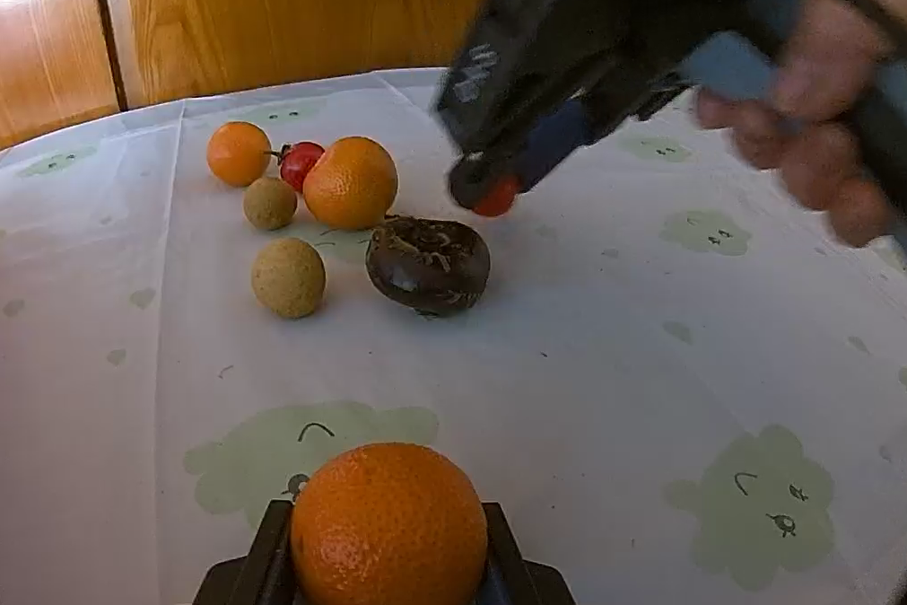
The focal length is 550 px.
Tap the dark fruit at (428,264) on its left side, camera view. Does the dark fruit at (428,264) end up farther or closer, relative to the tan round fruit at (288,272)? Return JSON.

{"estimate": "farther"}

In an unmirrored copy of the camera image, which side of the tan round fruit at (288,272) would the dark fruit at (428,264) appear on: right or left? Return JSON.

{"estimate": "right"}

